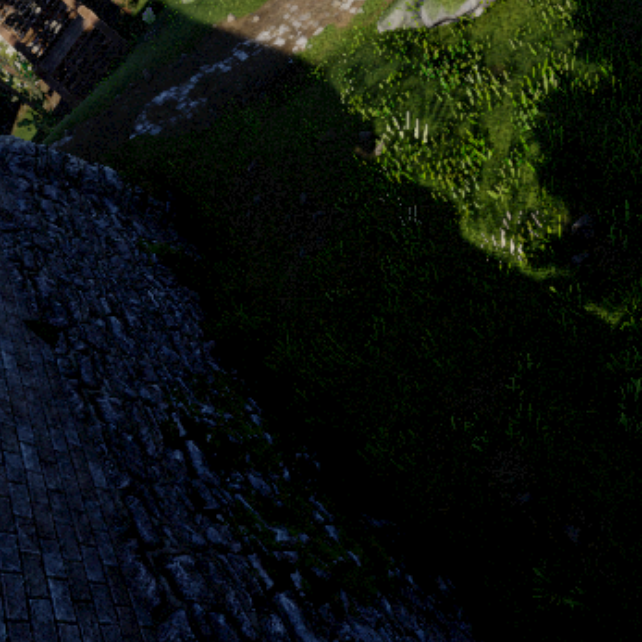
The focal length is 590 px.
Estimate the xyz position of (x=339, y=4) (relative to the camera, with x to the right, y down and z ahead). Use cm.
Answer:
(48, -924, 1719)

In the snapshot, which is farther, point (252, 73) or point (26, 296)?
point (252, 73)

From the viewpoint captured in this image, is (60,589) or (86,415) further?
(86,415)

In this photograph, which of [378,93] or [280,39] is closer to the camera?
[378,93]

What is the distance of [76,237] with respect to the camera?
10646 millimetres

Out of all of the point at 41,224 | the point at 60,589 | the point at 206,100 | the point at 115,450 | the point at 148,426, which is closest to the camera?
the point at 60,589

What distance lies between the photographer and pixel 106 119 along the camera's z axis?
18714 mm

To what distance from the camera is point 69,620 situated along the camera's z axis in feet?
13.7

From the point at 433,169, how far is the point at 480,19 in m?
4.99

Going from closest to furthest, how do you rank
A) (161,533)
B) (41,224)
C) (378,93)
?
(161,533), (41,224), (378,93)

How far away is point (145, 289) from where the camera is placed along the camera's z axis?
34.7ft

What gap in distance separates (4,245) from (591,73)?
1049 cm

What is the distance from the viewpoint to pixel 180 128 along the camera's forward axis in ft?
55.4

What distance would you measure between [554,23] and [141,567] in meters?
12.5

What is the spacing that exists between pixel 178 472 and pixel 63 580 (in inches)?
91.2

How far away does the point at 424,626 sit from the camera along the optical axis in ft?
22.3

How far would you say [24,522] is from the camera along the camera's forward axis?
4.61m

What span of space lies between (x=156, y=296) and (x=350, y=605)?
634 cm

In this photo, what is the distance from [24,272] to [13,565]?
532cm

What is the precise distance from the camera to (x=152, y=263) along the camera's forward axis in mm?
12049

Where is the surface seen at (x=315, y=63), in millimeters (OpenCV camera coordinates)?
(-213, -7252, 16564)

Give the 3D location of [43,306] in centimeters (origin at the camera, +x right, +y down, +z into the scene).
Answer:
(-386, -21, 797)

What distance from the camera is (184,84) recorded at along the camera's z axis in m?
18.5
